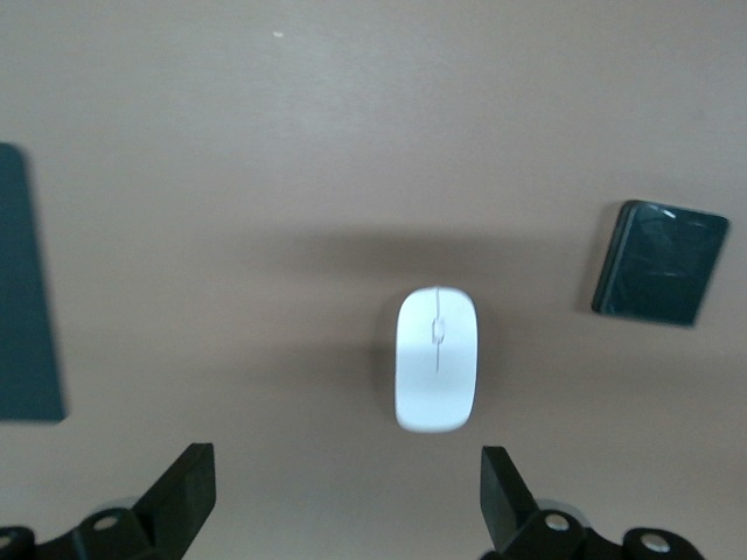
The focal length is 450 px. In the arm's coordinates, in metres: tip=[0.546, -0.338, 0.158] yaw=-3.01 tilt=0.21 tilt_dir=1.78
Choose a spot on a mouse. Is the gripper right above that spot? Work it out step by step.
Mouse: pixel (435, 359)
Where the gripper would land: (358, 300)
Offset right in the image ≈ 0.056 m
Offset up in the image ≈ -0.042 m
Image right, in the arm's axes = (cos(yaw), sin(yaw)) = (cos(-3.01), sin(-3.01)) = (-0.991, -0.131)
Image up, in the arm's axes = (-sin(yaw), cos(yaw)) = (0.131, -0.991)
Move = offset right * image right + offset up * image up = 0.056 * (-0.991, -0.131) + (-0.042) * (0.131, -0.991) = (-0.061, 0.034) m
Goal = tip + move = (0.546, -0.338) + (-0.061, 0.034) = (0.485, -0.304) m
Distance to move = sqrt((-0.061)^2 + 0.034^2) = 0.070 m
Lined up (within 0.02 m)? 0.070 >= 0.02, so no
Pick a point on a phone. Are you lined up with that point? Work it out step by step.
Phone: pixel (660, 278)
Where the gripper would land: (358, 300)
Offset right in the image ≈ 0.218 m
Offset up in the image ≈ 0.015 m
Image right, in the arm's axes = (cos(yaw), sin(yaw)) = (cos(-3.01), sin(-3.01)) = (-0.991, -0.131)
Image up, in the arm's axes = (-sin(yaw), cos(yaw)) = (0.131, -0.991)
Move = offset right * image right + offset up * image up = 0.218 * (-0.991, -0.131) + 0.015 * (0.131, -0.991) = (-0.214, -0.043) m
Goal = tip + move = (0.546, -0.338) + (-0.214, -0.043) = (0.332, -0.381) m
Distance to move = sqrt((-0.214)^2 + (-0.043)^2) = 0.218 m
Lined up (within 0.02 m)? 0.218 >= 0.02, so no
